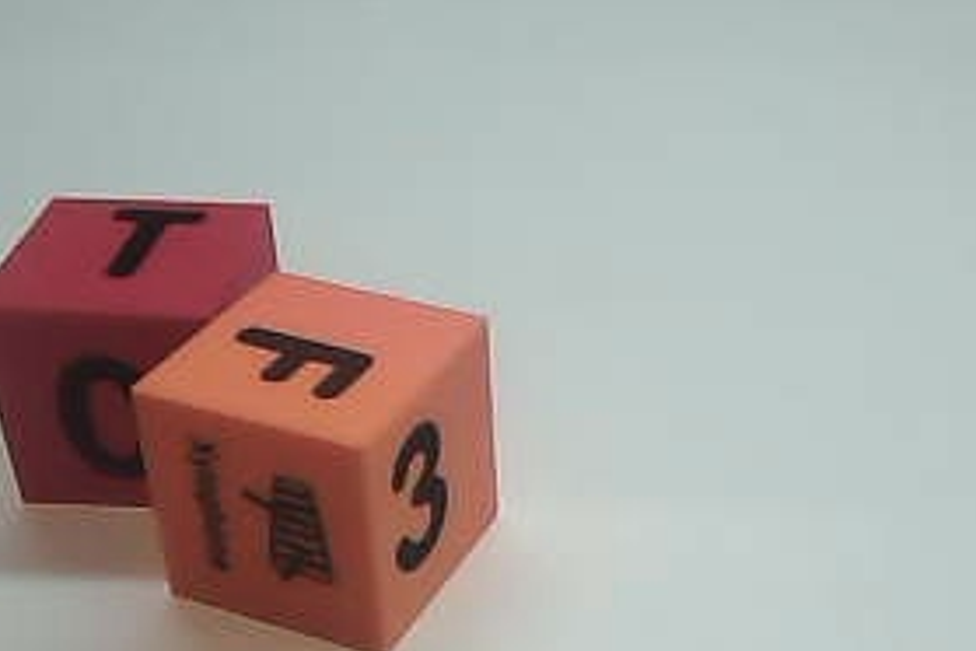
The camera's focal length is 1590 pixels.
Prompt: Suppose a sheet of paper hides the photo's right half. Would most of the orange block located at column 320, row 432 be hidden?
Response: no

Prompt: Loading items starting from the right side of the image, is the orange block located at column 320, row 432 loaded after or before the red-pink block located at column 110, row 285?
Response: before

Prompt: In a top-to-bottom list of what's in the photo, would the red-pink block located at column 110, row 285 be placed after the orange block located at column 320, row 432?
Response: no

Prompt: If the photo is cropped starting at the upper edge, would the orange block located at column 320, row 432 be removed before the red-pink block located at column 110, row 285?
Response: no

